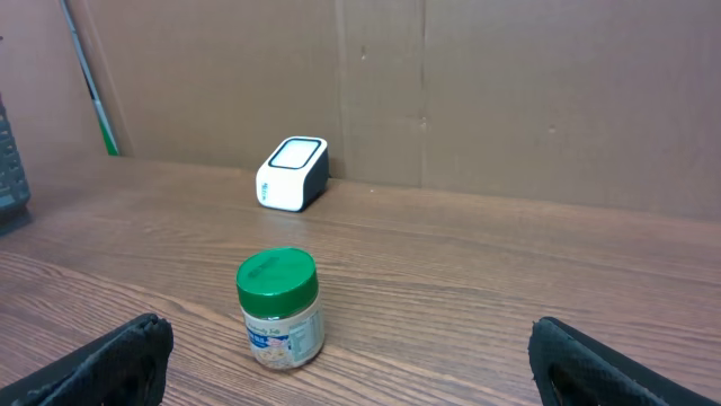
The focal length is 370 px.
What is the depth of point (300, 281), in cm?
28.5
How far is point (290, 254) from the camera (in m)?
0.32
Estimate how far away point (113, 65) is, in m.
0.87
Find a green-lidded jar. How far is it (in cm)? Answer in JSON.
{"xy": [276, 280], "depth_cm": 28.9}
